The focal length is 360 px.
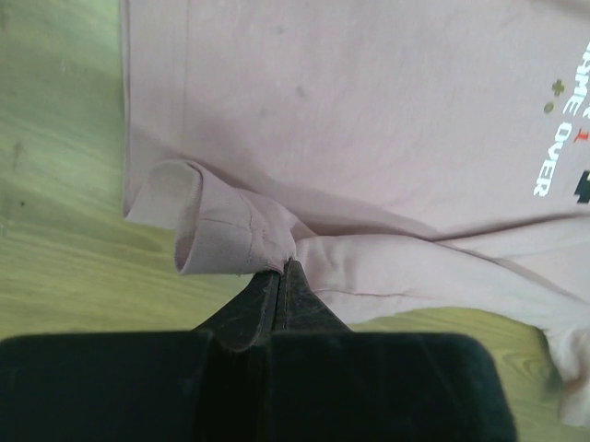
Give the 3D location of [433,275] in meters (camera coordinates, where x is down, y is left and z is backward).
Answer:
(0.038, -0.105, -0.277)

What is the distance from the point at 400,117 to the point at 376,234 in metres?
0.080

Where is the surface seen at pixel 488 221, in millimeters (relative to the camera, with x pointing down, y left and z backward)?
(-4, -148, -278)

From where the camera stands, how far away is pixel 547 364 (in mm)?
381

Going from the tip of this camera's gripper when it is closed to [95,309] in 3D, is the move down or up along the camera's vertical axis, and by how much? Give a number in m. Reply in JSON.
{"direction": "down", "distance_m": 0.034}

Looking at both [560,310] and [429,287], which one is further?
[560,310]

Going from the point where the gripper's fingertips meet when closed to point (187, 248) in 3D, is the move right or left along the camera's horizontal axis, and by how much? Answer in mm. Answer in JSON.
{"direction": "left", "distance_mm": 36}

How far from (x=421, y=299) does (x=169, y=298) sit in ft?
0.621

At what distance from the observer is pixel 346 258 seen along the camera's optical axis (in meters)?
0.249

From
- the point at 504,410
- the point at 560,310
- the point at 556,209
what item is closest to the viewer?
the point at 504,410

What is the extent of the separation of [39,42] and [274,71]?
4.29 inches

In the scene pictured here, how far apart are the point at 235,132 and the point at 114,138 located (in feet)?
0.204

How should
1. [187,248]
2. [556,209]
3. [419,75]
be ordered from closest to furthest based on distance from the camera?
[187,248], [419,75], [556,209]

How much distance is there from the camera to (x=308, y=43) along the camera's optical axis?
193 millimetres

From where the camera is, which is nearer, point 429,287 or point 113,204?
point 113,204

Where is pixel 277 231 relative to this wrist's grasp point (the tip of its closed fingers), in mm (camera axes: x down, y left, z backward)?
(-13, 4, -33)

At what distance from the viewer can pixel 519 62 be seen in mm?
234

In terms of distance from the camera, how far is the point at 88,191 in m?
0.190

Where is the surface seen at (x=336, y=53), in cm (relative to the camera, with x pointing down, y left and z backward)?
(-9.6, -2.2, -19.9)

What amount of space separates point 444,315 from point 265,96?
234 mm

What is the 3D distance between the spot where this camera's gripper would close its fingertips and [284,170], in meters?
0.083

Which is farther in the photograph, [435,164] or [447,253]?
[447,253]

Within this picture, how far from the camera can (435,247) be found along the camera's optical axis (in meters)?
0.268

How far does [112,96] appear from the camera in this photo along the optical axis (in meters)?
0.177

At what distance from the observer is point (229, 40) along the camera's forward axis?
7.17 inches

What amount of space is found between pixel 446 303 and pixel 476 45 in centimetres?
19.1

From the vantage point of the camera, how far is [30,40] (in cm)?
16.0
